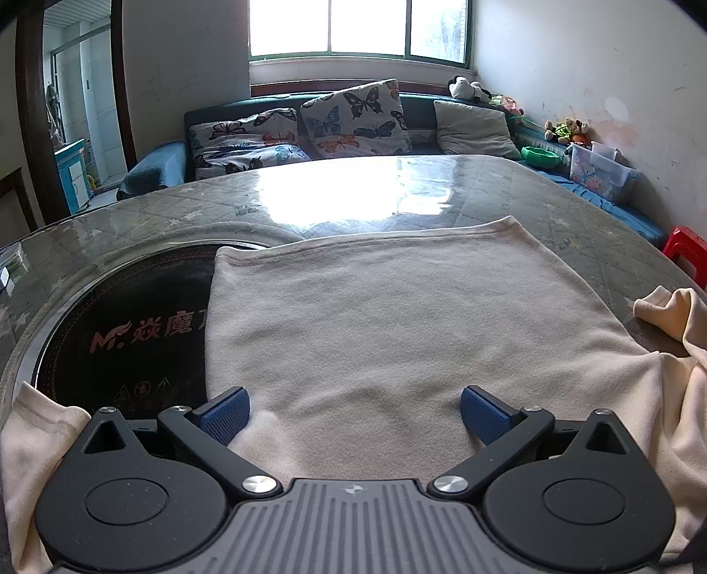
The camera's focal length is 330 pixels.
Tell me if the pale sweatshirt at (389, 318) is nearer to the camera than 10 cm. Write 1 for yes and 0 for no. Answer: 0
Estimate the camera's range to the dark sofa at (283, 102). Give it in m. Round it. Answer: Approximately 1.58 m
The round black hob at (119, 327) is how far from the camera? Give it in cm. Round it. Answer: Approximately 20 cm
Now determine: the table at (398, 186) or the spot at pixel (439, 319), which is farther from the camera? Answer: The table at (398, 186)
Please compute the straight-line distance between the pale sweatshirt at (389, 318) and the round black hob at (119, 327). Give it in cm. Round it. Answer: Approximately 20 cm
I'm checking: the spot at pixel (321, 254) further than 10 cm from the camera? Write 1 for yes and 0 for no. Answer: 1
